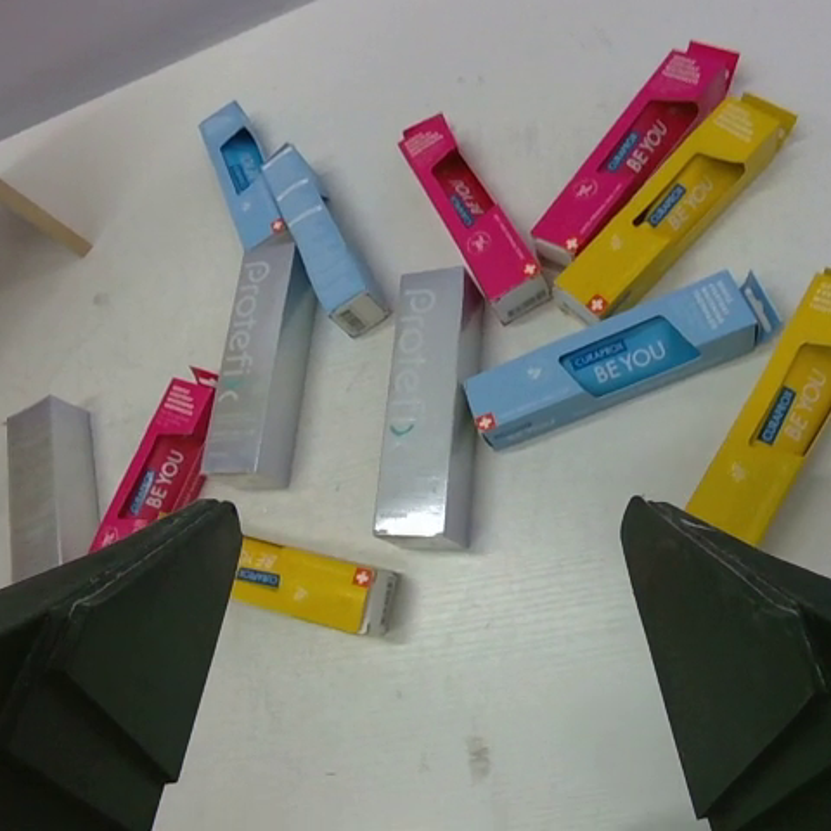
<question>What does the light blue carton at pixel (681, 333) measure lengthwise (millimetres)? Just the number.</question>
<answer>171</answer>
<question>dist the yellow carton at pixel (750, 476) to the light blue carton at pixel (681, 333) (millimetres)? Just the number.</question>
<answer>87</answer>
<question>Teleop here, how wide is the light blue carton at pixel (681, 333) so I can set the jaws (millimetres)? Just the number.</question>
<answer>45</answer>
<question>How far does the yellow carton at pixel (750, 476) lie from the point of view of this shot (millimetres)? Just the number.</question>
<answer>320</answer>
